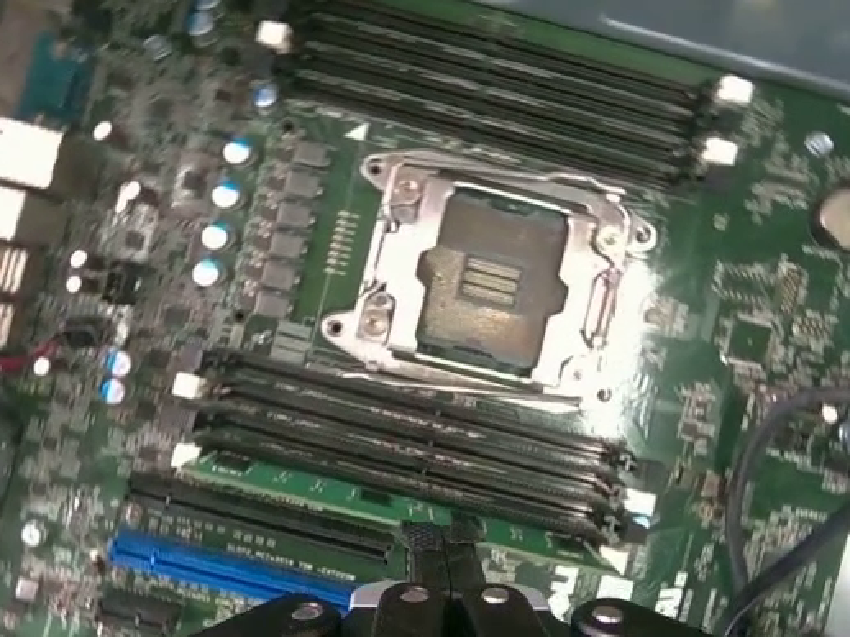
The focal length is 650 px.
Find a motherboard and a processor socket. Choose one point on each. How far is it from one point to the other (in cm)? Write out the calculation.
Motherboard: pixel (397, 253), depth ~ 21.3 cm
Processor socket: pixel (496, 265), depth ~ 21.8 cm
Offset across the image ~ 3.3 cm
Depth offset = 21.8 - 21.3 = 0.5 cm
Straight-line distance = sqrt(offset across the image**2 + depth offset**2) = sqrt(3.3**2 + 0.5**2) = 3.3 cm
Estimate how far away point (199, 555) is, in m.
0.213
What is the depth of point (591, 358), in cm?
21.8
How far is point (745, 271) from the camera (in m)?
0.222
